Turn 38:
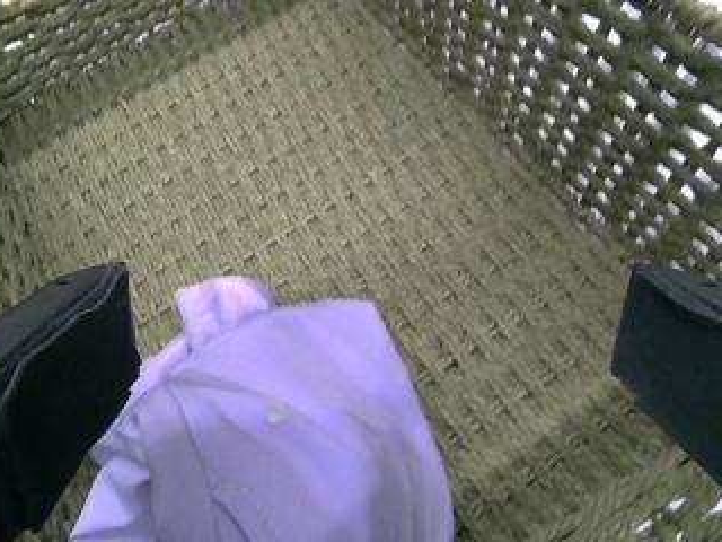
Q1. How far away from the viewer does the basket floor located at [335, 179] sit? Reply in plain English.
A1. 10.5 inches or so.

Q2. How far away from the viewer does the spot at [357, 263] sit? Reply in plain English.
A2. About 9.7 inches from the camera.

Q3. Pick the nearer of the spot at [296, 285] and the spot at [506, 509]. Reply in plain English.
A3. That's the spot at [506, 509].

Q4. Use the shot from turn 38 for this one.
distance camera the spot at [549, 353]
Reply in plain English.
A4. The spot at [549, 353] sits about 8.7 inches away.

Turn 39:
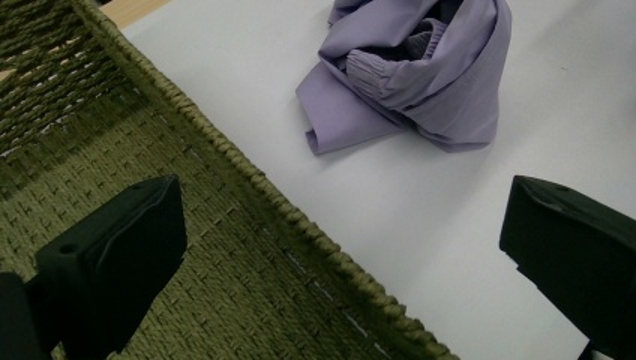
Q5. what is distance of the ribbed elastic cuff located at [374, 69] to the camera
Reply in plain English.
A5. 9.0 inches from the camera.

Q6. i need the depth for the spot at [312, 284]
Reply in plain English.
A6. Its depth is about 8.7 inches.

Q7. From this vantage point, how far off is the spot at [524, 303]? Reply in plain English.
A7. It's roughly 8.2 inches from the lens.

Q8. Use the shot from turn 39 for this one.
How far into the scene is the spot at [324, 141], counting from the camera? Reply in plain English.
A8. It's roughly 9.9 inches from the lens.

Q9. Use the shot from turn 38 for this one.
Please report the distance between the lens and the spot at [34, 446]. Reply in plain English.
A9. About 2.5 inches from the camera.

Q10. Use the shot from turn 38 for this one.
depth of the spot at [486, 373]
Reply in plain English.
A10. The spot at [486, 373] sits about 8.6 inches away.

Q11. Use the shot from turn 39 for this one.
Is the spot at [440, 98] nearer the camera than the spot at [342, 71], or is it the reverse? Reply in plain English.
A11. It looks like the spot at [440, 98] is nearer.

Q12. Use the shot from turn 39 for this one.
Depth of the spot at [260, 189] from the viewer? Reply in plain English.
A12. The depth is 5.1 inches.

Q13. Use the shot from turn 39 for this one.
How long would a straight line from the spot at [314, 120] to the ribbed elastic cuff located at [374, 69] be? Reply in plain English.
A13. It's about 2.3 inches.

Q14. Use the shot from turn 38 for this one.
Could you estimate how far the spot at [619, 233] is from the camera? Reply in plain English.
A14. Around 9.1 inches.

